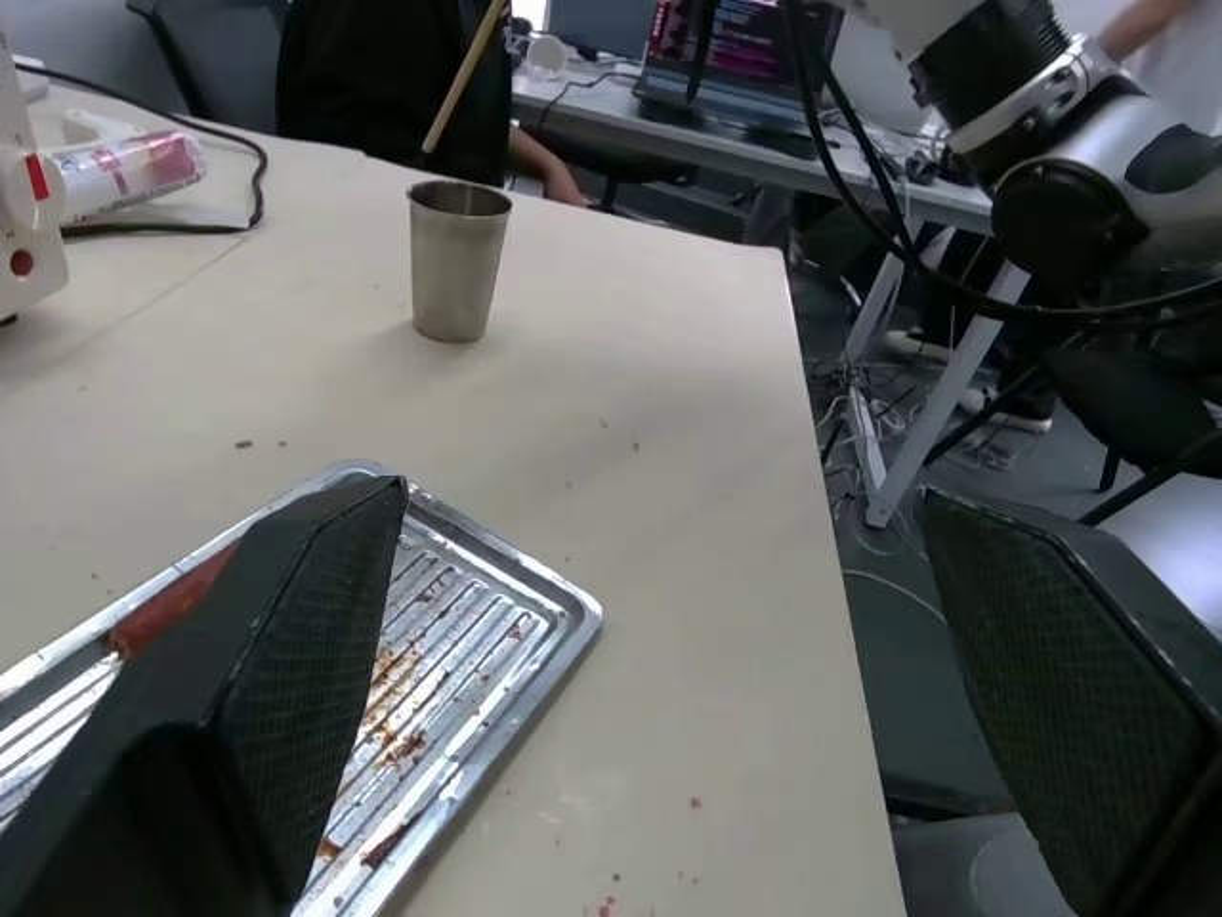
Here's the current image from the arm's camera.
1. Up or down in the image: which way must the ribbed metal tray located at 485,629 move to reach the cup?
up
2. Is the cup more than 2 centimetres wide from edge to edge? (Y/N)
Y
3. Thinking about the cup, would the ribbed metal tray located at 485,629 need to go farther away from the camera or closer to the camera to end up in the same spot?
farther
